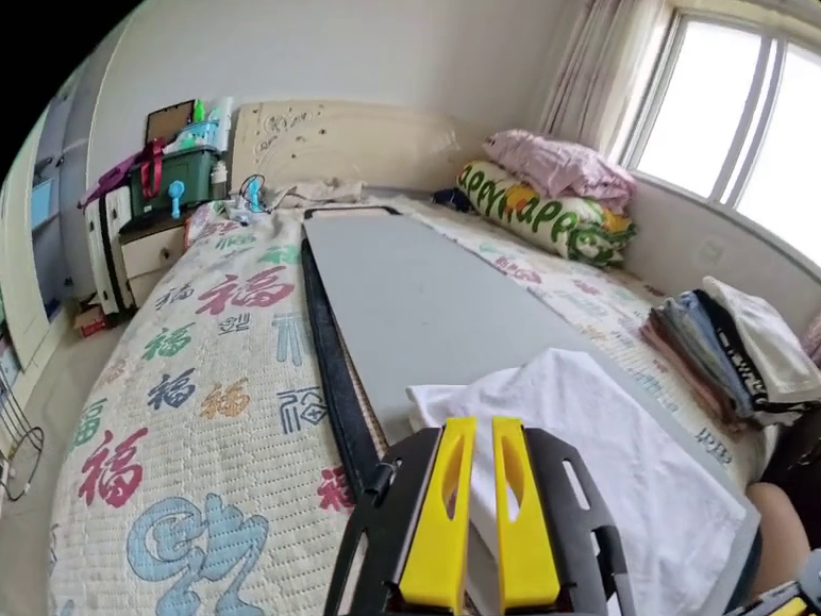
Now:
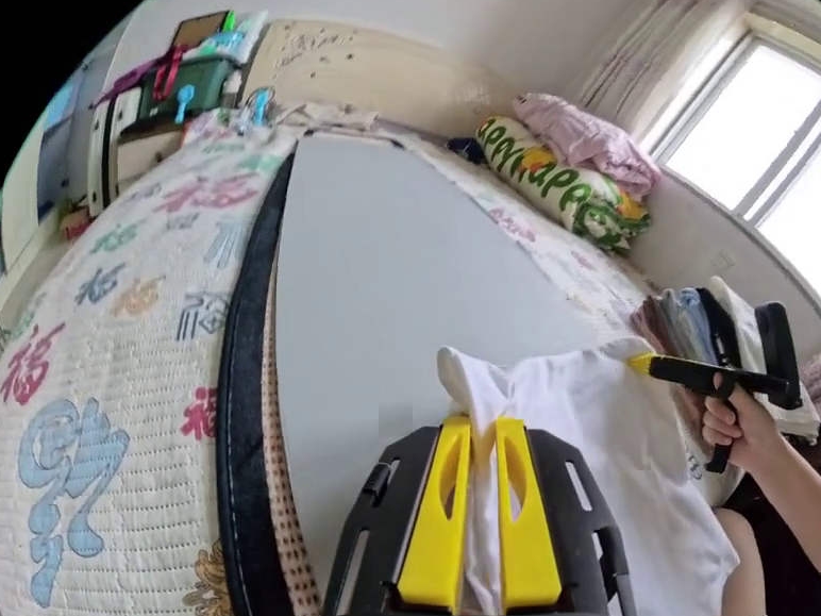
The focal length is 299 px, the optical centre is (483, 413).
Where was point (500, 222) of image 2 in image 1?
[507, 272]
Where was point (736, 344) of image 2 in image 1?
[738, 334]
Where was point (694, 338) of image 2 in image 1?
[700, 337]
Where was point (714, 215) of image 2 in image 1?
[692, 208]
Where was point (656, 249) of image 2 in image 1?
[648, 254]
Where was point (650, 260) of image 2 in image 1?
[644, 265]
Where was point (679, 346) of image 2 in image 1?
[688, 347]
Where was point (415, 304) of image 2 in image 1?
[472, 371]
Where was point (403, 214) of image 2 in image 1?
[430, 287]
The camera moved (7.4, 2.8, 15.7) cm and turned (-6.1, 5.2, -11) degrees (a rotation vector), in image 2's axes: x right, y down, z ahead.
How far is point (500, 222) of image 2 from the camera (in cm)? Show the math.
Same point in image 1: (507, 272)
Lens distortion: too large to triangulate
Estimated depth ≈ 127.4 cm
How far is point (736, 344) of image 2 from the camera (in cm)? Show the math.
Same point in image 1: (738, 334)
Lens distortion: too large to triangulate
Estimated depth ≈ 93.5 cm
